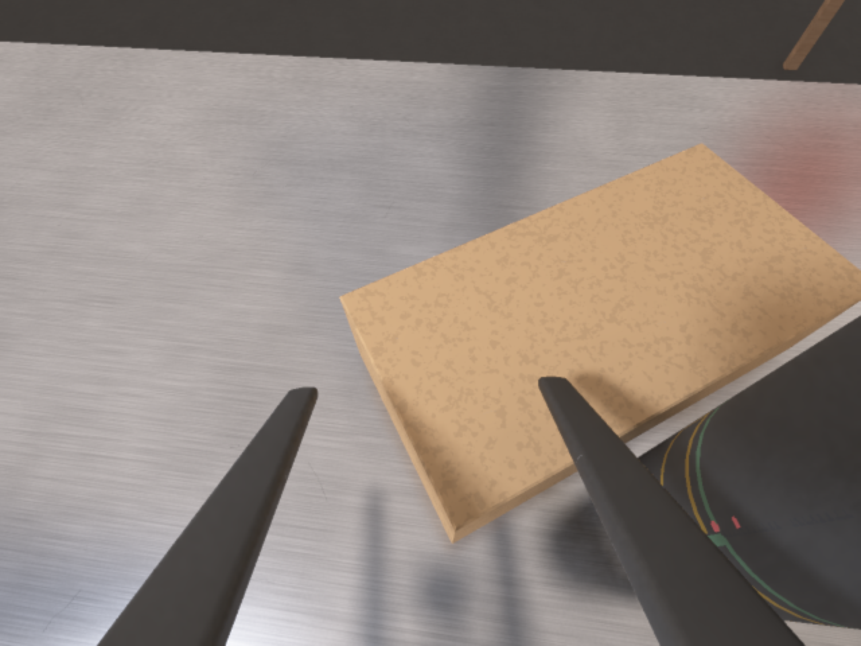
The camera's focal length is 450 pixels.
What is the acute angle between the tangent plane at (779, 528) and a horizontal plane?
90 degrees
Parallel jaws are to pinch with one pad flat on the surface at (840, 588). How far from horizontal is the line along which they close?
0 degrees
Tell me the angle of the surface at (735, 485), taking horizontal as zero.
90 degrees
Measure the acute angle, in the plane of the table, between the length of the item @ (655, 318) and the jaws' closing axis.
25 degrees
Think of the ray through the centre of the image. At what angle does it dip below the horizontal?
60 degrees
